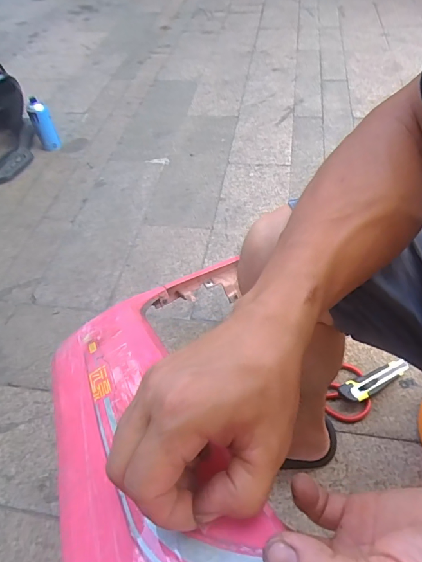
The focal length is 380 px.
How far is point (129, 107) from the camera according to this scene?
133.5 cm

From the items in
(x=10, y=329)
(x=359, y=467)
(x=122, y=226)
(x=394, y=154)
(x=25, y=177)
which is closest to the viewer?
(x=394, y=154)

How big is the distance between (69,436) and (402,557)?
0.773 feet

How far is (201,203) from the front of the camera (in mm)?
1035

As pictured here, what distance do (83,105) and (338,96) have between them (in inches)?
35.24

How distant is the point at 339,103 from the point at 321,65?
29.3 centimetres

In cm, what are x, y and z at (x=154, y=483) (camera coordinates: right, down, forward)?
(-2.5, 9.1, 17.3)

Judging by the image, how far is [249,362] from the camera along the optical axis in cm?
19.4

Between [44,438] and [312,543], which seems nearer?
[312,543]

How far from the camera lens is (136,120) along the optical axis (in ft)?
4.253

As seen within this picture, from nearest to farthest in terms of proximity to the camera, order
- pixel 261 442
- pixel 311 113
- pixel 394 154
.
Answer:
1. pixel 261 442
2. pixel 394 154
3. pixel 311 113

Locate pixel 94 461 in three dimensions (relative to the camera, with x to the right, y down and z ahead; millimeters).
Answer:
(-78, 121, 257)

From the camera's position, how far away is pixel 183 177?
44.35 inches

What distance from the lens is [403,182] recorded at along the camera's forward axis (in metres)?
0.265

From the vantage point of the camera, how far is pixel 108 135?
1.261 meters

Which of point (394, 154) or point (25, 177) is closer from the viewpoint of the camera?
point (394, 154)

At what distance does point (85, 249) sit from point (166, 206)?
0.245 m

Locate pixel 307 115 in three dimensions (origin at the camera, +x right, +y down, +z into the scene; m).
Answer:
(0.319, -0.546, 1.265)

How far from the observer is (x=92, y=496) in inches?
9.21

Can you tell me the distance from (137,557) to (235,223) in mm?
862

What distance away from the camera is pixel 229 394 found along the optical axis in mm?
182

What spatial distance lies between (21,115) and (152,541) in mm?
1268
